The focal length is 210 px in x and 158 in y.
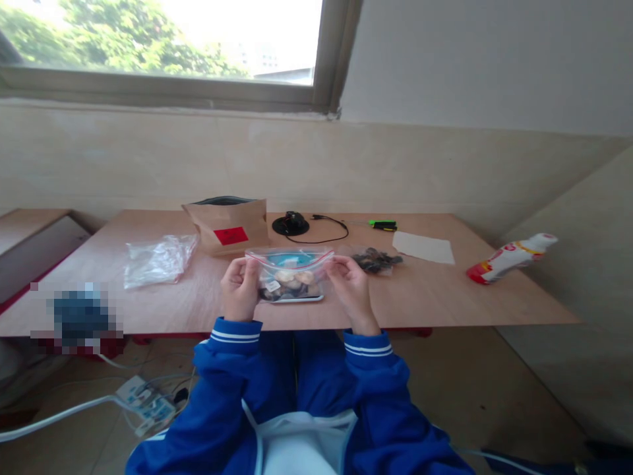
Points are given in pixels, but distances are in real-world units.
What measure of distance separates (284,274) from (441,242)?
0.61 metres

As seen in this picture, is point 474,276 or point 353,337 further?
point 474,276

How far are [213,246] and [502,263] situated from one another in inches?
27.21

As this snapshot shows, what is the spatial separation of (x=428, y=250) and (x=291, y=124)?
61.0cm

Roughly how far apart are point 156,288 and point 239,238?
0.24 meters

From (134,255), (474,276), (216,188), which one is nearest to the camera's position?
(134,255)

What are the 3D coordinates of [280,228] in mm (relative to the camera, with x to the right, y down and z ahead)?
(-120, -38, 686)

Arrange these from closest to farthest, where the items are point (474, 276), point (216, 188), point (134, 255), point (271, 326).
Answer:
point (271, 326) < point (134, 255) < point (474, 276) < point (216, 188)

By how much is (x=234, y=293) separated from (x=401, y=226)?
2.108 ft

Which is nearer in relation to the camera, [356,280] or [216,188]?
[356,280]

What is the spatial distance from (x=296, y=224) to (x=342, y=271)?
1.275ft

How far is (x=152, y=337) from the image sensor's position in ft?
2.72

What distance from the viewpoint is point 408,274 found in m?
0.57

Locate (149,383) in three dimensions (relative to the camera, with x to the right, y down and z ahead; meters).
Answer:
(-0.601, 0.701, 0.702)

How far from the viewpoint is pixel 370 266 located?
1.813 feet

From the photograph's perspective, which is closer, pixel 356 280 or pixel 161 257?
pixel 356 280

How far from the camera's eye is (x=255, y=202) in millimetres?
451

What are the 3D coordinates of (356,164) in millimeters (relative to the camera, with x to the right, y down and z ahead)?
(117, -289, 646)

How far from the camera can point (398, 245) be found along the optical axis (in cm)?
68.1

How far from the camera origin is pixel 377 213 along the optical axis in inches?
31.91

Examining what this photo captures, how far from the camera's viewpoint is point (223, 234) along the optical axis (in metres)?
0.48

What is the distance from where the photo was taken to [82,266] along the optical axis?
0.47 m

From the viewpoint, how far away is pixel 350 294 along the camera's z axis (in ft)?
1.00
